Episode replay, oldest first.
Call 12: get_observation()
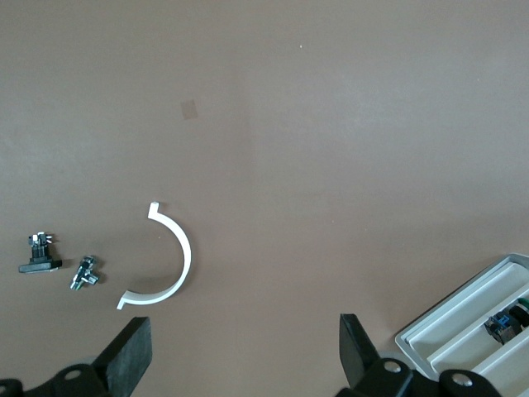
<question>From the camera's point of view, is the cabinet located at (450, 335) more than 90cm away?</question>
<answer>no</answer>
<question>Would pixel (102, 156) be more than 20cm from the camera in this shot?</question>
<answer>yes</answer>
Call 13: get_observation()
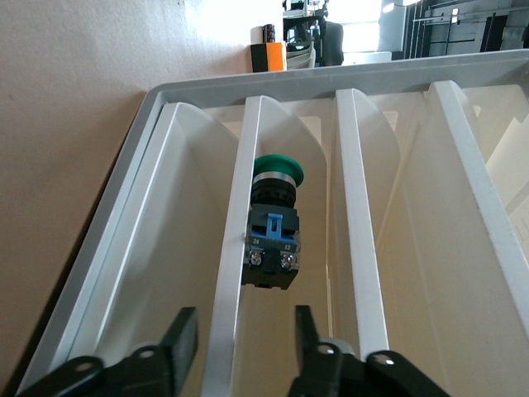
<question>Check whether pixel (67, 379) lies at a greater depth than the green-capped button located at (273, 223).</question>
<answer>no</answer>
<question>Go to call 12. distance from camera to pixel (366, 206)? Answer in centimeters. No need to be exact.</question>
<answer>58cm</answer>
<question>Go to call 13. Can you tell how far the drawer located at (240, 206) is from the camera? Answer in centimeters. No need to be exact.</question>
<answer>18cm</answer>
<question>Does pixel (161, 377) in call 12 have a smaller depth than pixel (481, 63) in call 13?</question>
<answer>no</answer>
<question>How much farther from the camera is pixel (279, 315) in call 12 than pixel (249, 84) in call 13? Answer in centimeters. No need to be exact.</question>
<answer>35cm</answer>
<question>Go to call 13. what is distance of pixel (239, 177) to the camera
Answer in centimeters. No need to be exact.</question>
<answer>19cm</answer>
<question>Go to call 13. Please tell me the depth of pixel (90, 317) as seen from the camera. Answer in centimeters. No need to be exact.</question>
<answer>16cm</answer>
